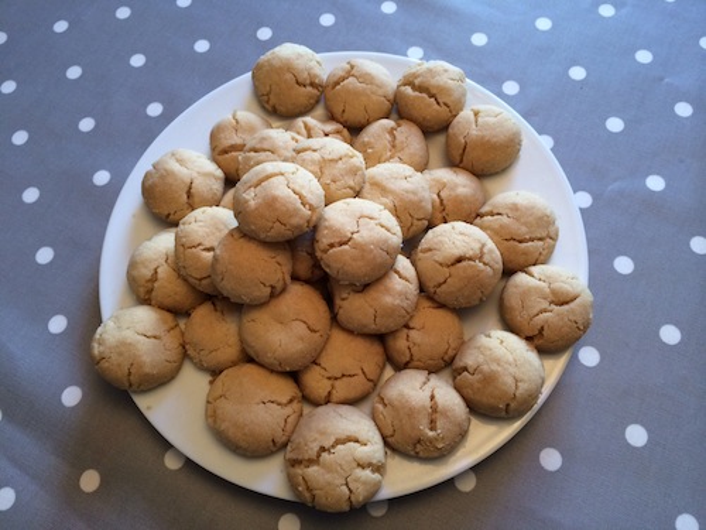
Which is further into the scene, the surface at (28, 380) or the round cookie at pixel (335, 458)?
The surface at (28, 380)

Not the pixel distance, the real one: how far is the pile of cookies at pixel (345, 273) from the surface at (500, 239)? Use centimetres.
9.4 cm

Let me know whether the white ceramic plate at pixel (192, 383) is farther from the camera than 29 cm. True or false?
True

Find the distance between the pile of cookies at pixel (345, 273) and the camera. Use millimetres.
487 mm

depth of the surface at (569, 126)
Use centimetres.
62.9 cm

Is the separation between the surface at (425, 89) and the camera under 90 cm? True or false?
True

